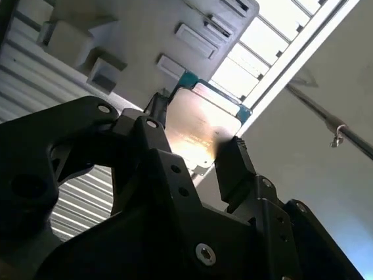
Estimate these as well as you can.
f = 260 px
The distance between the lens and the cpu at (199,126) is 5.7 in.
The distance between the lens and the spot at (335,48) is 45.8 in.
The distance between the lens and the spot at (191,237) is 2.5 in.
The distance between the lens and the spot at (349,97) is 50.3 in.
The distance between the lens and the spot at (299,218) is 4.2 in.
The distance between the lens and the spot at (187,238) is 2.5 in.
